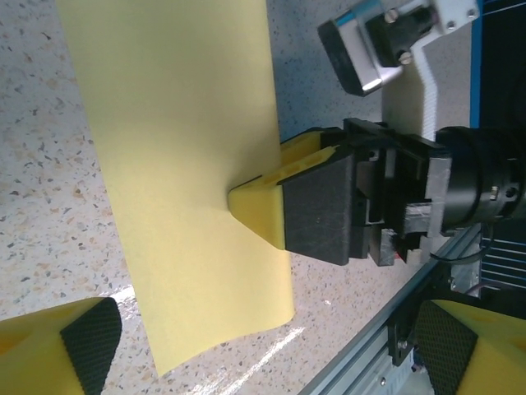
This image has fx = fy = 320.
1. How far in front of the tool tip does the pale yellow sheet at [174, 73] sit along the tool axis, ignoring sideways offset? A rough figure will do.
It's 11 cm.
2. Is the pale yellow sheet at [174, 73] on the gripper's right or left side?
Pretty sure it's left.
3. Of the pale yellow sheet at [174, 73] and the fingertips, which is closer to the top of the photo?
The pale yellow sheet at [174, 73] is closer to the top edge than the fingertips.
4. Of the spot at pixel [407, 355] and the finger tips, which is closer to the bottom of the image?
The spot at pixel [407, 355] is closer to the bottom edge than the finger tips.
